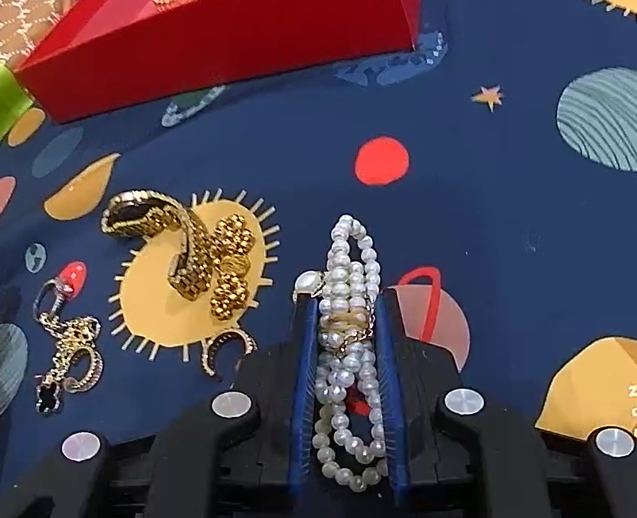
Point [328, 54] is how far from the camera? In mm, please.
202 millimetres
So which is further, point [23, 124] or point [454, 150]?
point [23, 124]
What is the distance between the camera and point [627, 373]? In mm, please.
102 millimetres
